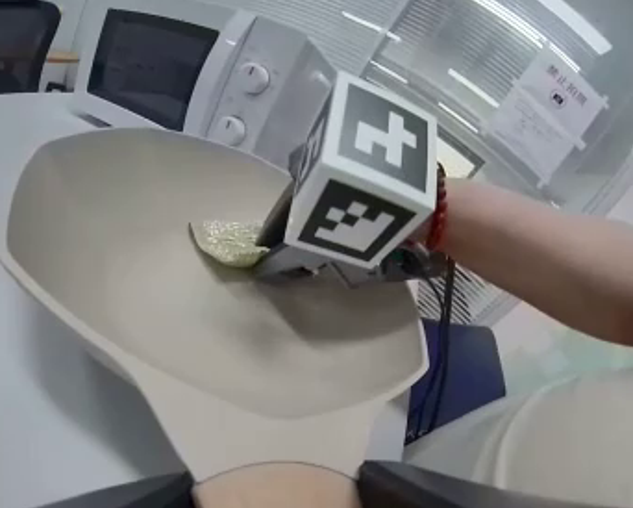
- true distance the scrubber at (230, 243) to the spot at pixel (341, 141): 17.4 cm
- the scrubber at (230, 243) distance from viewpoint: 26.6 cm
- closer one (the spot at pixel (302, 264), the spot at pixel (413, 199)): The spot at pixel (413, 199)
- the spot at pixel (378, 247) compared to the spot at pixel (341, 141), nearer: The spot at pixel (341, 141)
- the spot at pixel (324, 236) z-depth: 16.0 cm
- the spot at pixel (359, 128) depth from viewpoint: 12.9 cm
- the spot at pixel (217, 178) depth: 28.8 cm
